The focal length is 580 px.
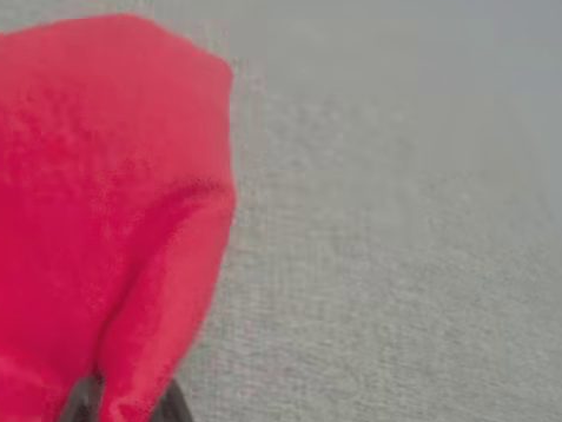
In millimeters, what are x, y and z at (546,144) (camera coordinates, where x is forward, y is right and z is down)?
(725, 271, -66)

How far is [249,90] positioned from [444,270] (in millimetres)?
82

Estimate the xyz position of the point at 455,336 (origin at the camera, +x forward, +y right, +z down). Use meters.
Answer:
(0.174, 0.046, 0.035)

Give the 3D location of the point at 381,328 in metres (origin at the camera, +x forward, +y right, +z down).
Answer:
(0.163, 0.026, 0.031)

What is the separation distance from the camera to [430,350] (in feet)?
0.547

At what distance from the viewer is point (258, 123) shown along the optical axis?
0.192 metres

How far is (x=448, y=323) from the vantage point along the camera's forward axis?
177 mm

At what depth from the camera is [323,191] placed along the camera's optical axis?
0.186 metres

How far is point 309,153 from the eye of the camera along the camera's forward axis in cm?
19.5

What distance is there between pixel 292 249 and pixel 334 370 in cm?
3.5

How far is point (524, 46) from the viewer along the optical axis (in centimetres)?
63.6

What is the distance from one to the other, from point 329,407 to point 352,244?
0.053 metres

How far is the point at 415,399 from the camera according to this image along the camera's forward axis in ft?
0.503

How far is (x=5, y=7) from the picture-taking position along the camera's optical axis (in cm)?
17.2

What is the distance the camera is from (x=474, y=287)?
192mm
